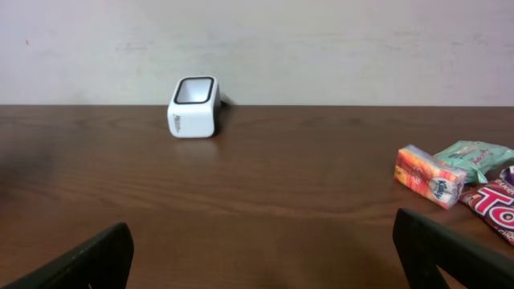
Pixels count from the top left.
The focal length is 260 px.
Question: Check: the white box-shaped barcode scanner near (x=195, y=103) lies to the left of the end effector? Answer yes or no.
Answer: yes

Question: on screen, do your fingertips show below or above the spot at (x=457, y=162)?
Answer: below

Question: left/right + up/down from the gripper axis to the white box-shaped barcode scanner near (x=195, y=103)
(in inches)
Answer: 4.3 in left; 2.3 in down

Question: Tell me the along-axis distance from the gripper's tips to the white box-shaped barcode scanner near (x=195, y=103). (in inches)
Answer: 15.2 in

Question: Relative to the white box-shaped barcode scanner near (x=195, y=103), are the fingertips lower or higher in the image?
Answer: lower

